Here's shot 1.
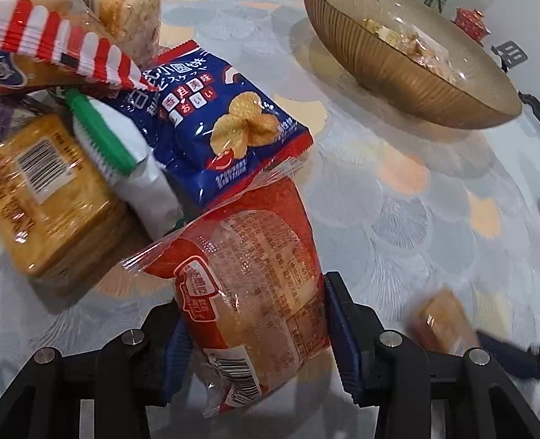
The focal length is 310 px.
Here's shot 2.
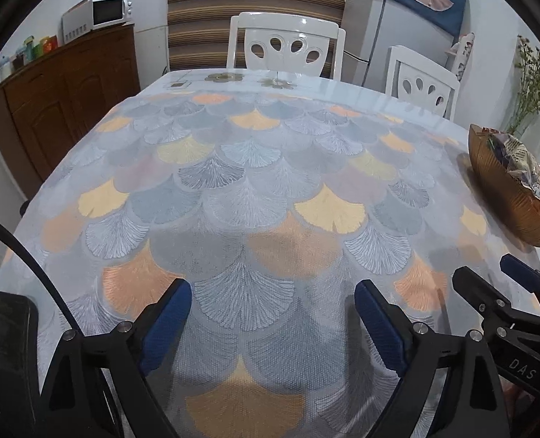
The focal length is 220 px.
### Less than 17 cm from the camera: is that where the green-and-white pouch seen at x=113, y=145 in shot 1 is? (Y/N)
Y

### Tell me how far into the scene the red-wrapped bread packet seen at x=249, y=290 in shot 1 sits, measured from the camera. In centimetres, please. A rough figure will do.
9 cm

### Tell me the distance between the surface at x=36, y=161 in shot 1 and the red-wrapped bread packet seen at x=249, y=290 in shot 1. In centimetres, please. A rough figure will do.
11 cm

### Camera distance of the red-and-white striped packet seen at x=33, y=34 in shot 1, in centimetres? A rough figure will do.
7 cm

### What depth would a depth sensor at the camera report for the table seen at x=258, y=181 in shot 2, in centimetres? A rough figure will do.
18 cm

